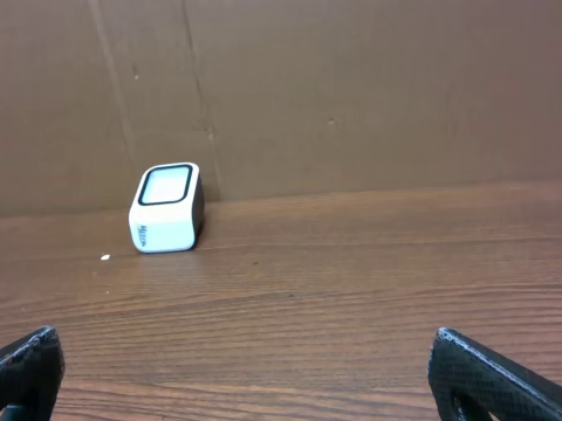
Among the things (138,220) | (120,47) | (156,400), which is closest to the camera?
(156,400)

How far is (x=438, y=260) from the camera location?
17.38 inches

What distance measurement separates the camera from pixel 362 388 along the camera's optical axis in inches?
11.81

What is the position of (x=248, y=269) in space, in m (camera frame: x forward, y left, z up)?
(0.461, 0.040, -0.072)

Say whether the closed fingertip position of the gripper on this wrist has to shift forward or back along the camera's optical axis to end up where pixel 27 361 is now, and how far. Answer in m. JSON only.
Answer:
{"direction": "back", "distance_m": 0.019}

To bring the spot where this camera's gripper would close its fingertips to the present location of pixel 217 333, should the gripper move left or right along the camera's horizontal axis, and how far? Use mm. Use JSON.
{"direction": "left", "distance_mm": 53}

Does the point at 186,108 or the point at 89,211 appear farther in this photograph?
the point at 89,211

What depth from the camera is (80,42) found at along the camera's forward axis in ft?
1.83

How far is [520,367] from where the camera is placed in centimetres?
7.5

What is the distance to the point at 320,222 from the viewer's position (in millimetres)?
549

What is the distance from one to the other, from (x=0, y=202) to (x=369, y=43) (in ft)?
2.39

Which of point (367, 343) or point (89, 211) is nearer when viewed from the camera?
point (367, 343)

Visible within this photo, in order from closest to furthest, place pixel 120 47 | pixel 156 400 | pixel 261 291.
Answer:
pixel 156 400, pixel 261 291, pixel 120 47

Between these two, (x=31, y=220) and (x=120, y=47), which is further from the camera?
(x=31, y=220)

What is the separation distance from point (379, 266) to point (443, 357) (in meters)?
0.36

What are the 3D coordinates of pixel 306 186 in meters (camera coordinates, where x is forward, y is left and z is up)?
(0.636, -0.040, 0.040)

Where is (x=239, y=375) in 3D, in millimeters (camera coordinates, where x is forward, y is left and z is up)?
(319, 36, -140)

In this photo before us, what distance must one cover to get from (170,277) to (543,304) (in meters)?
0.39

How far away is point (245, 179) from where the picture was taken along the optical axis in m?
0.64

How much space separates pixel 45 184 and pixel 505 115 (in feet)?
2.53

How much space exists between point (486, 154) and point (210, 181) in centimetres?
43.0

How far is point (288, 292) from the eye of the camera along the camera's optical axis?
414 millimetres

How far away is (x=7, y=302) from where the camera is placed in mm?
442

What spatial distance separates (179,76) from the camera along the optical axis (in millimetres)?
573

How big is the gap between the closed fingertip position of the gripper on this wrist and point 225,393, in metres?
0.24

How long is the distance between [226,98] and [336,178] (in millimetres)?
216

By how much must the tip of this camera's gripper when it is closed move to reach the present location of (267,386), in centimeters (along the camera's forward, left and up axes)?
(21.3, 0.2, -10.8)
